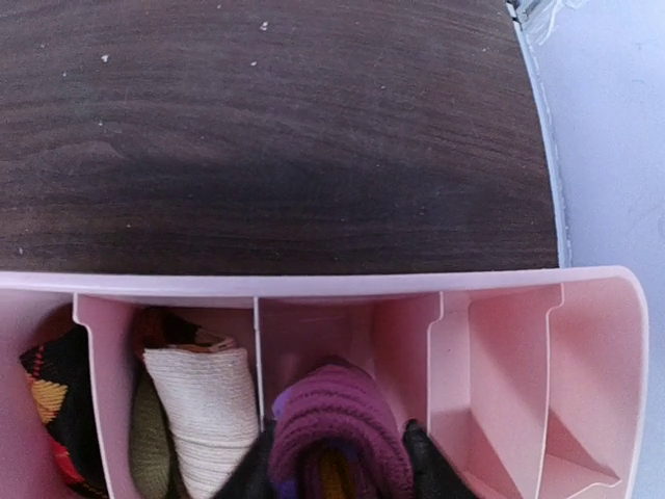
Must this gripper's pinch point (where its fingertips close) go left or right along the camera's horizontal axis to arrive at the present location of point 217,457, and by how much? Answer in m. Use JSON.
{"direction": "left", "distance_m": 0.050}

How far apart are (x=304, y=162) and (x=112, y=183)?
112 mm

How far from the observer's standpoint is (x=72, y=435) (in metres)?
0.11

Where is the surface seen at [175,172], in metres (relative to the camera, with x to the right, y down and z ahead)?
(-0.090, -0.042, 0.178)

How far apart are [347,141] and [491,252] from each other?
4.48 inches

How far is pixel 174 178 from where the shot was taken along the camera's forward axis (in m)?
0.18

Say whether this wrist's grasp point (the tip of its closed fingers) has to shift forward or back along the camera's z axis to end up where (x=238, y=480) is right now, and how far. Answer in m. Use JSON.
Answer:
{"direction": "back", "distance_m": 0.031}

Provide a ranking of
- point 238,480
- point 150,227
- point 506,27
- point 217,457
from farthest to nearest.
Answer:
point 506,27, point 150,227, point 217,457, point 238,480

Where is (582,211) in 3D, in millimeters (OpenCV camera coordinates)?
(222, -32, 265)

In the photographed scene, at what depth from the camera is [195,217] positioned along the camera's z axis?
17.7 cm

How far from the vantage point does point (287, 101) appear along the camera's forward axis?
199mm

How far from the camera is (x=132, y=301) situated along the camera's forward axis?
11.7 centimetres

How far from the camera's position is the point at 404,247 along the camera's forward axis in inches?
7.82

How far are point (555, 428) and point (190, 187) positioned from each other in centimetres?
26.4

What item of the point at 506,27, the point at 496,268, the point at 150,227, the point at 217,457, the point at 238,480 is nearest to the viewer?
the point at 238,480

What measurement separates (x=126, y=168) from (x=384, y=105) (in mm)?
162

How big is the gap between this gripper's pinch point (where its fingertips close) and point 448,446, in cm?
12.5

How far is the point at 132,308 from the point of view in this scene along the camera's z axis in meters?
0.13

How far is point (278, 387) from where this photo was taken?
0.553 ft

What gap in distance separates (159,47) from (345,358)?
0.23 meters

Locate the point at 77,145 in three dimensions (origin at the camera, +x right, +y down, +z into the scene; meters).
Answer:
(-0.158, -0.062, 0.167)

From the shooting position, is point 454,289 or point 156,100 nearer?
point 454,289

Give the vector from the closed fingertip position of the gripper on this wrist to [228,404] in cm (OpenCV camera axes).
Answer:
(-4.5, 0.7, 3.3)

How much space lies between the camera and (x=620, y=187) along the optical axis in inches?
8.77

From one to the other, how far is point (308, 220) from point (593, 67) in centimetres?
30.4

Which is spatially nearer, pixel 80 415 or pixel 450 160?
pixel 80 415
